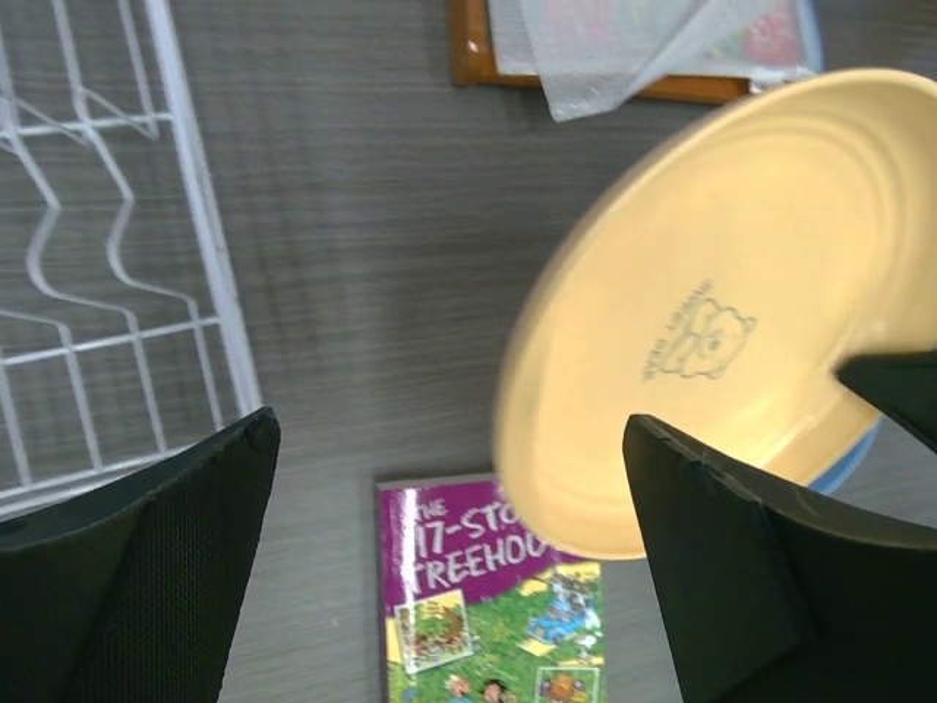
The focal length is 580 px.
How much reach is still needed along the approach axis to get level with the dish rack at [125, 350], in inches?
4.6 inches.
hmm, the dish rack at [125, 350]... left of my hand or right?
Left.
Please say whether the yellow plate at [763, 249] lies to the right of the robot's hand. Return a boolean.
True
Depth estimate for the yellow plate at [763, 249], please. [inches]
8.2 inches.
